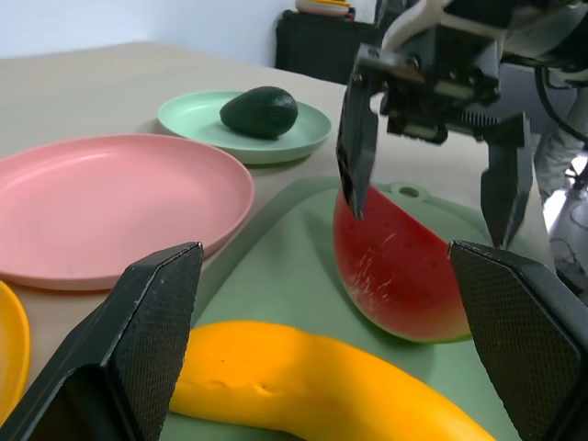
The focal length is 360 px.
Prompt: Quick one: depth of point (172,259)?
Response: 8.3 cm

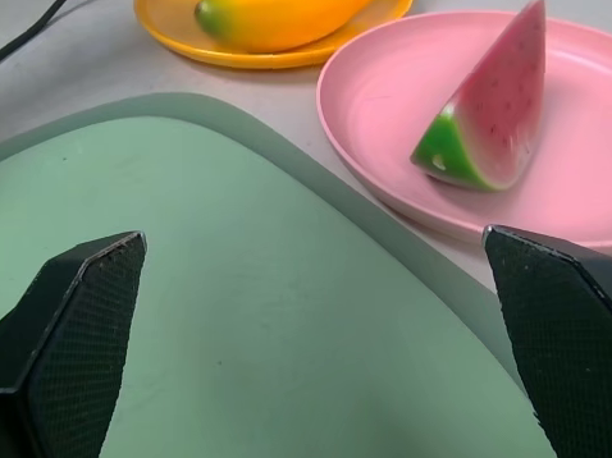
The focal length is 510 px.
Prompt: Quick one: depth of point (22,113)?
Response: 28.8 cm

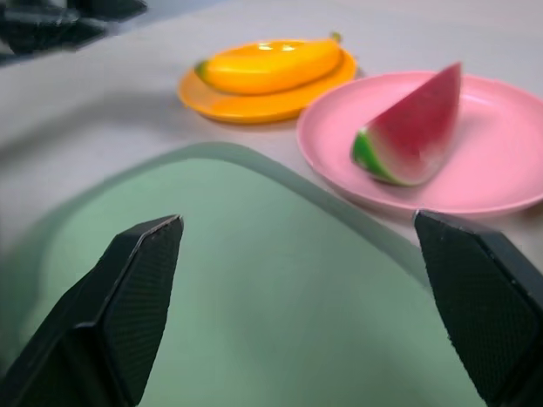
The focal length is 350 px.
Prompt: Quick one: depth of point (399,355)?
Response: 15.5 cm

